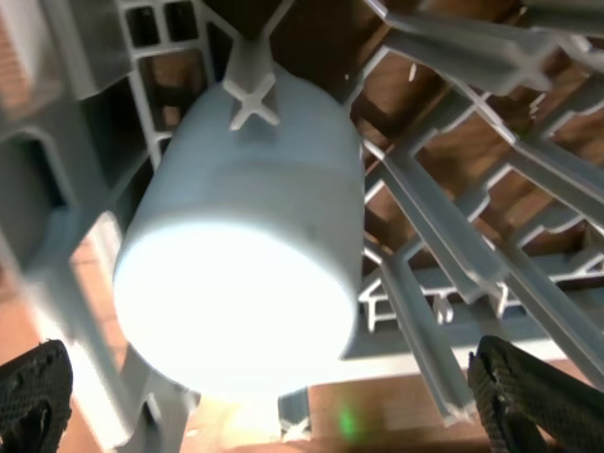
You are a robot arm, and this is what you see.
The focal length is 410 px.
Depth-wise, point (521, 379) or point (1, 292): which comes first? Reply in plain English. -> Between point (521, 379) and point (1, 292), the lens is nearest to point (521, 379).
Depth-wise, point (555, 194) or point (240, 103): which comes first? Reply in plain English. -> Between point (555, 194) and point (240, 103), the lens is nearest to point (240, 103).
Depth-wise, point (235, 429) or point (483, 298): which comes first? Reply in plain English. -> Between point (235, 429) and point (483, 298), the lens is nearest to point (483, 298).
Estimate the real-world distance between point (521, 379) and point (235, 429). Reply in plain English. -> The real-world distance between point (521, 379) and point (235, 429) is approximately 9.7 inches.
